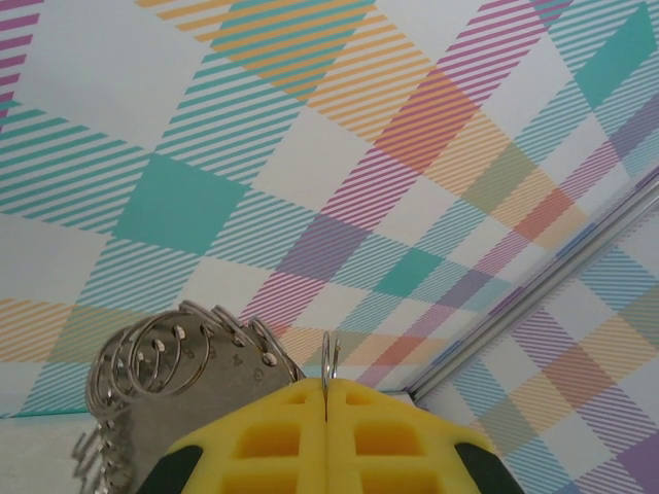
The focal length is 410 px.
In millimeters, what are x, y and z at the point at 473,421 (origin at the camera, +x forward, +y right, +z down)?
(878, 327, 379)

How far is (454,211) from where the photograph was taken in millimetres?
529

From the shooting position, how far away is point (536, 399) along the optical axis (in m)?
0.800

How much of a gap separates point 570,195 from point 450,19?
43.0 cm

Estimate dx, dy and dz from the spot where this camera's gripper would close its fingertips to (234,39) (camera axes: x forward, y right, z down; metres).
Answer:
(0.182, -0.062, -0.178)

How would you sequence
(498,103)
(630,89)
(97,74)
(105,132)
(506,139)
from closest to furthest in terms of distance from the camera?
(97,74) → (105,132) → (498,103) → (506,139) → (630,89)

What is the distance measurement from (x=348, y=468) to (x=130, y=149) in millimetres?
298

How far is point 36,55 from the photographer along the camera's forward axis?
23.5 centimetres

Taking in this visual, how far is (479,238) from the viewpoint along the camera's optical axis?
0.605 meters

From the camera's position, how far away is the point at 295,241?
0.440m

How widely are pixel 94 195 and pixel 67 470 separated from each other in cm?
30.8

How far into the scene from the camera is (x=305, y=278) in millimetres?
492

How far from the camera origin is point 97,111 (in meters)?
0.269

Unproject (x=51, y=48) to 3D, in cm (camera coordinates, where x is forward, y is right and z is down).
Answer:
(23.6, -16.0, -11.8)

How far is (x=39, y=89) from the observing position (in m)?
0.246

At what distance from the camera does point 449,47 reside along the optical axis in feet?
1.150

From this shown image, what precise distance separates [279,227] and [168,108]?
6.49 inches

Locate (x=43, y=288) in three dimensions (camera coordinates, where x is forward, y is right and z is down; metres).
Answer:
(0.346, -0.242, 0.035)

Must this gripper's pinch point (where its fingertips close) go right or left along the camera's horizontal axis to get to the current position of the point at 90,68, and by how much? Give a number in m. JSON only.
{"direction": "left", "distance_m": 0.147}

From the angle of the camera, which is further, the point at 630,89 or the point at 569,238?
the point at 569,238

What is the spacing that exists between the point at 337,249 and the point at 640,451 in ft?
2.133

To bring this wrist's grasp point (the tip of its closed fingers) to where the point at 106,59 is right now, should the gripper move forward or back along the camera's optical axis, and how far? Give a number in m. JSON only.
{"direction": "forward", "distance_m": 0.158}

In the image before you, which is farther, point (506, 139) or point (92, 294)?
point (506, 139)

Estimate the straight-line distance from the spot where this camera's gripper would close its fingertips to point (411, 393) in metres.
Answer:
0.944

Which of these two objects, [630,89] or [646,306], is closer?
[630,89]

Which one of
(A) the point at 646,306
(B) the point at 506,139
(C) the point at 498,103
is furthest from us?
(A) the point at 646,306

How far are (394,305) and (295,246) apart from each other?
0.257m
